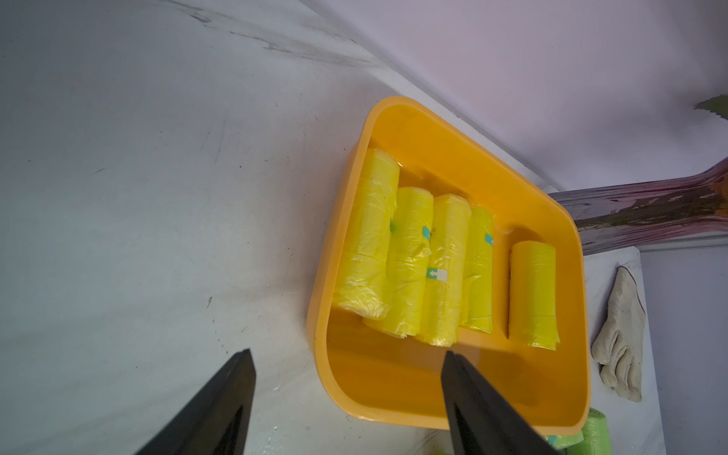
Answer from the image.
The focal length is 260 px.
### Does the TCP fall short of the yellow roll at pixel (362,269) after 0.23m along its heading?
No

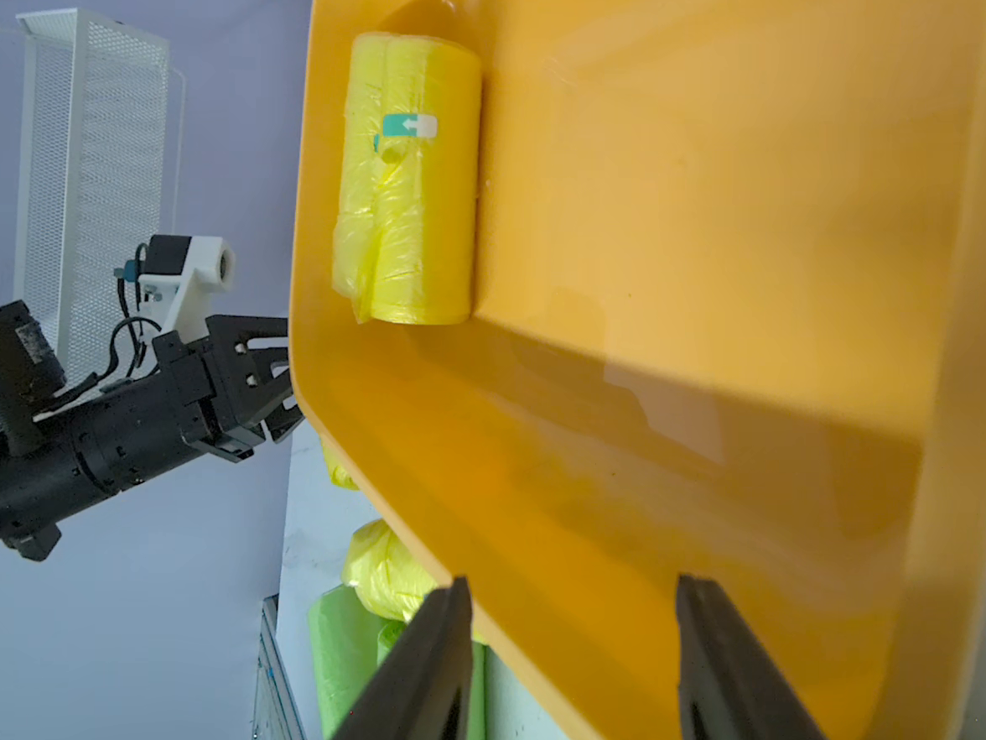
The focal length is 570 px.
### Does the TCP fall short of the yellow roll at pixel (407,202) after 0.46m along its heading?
No

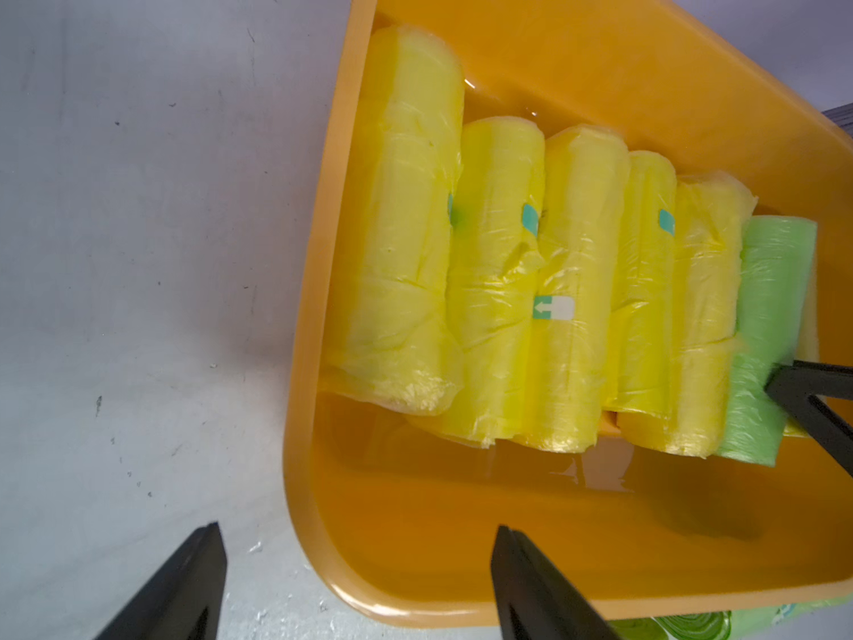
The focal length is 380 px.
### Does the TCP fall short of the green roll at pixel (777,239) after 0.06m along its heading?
Yes

